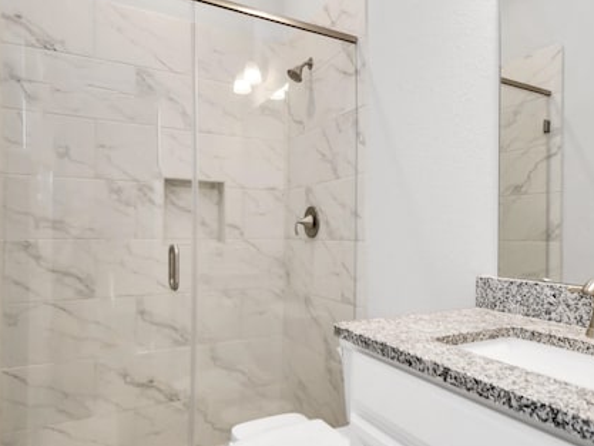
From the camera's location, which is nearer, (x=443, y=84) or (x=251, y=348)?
(x=443, y=84)

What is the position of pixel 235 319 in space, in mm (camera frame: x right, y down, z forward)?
(-269, 432, 1990)

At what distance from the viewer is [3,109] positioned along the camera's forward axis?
5.54ft

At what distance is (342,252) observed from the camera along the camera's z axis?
189cm

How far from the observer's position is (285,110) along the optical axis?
204 centimetres

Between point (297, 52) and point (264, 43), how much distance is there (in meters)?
0.15

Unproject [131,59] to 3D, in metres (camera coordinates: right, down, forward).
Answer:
(-0.68, -0.67, 1.90)

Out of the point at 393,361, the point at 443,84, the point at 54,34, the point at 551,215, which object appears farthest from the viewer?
the point at 54,34

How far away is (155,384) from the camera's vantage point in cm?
192

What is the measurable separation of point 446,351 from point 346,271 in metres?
1.07

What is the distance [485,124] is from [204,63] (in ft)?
3.79

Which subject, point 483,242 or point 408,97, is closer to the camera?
point 483,242

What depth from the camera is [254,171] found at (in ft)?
6.63

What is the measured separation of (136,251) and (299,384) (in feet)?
3.09

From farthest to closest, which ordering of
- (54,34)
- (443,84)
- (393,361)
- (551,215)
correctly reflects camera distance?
(54,34)
(443,84)
(551,215)
(393,361)

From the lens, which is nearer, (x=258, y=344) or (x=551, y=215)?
(x=551, y=215)

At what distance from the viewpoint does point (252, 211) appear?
202 centimetres

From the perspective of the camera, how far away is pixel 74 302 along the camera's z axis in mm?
1853

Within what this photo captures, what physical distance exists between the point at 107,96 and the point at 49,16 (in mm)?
340

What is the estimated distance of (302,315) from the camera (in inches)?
80.8

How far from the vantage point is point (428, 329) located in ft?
3.23

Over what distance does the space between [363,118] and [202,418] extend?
1430 mm

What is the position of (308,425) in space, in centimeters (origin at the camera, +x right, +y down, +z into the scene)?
(4, 68, 148)
